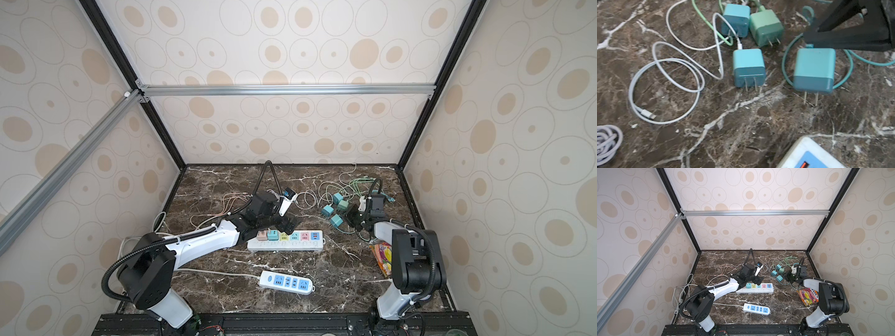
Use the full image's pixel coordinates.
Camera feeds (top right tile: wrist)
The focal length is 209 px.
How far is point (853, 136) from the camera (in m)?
0.257
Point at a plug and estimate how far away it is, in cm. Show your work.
Location: (813, 71)
Endpoints: (812, 92), (816, 48)
Size in the image = sqrt((816 - 812)^2 + (92 - 48)^2) = 44 px
Real size: about 4.7 cm
Distance = focal length * real size / size in the image = 209 * 4.7 / 44 = 22.3 cm
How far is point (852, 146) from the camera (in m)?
0.252
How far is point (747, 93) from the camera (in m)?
0.288
